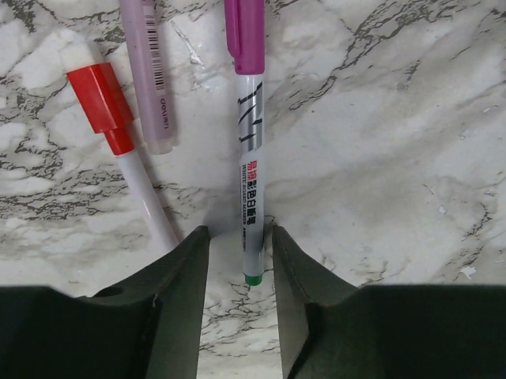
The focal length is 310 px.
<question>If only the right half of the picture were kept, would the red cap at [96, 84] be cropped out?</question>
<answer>yes</answer>
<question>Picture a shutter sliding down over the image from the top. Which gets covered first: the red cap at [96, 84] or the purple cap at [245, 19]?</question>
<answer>the purple cap</answer>
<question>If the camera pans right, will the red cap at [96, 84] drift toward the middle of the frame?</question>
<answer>no</answer>
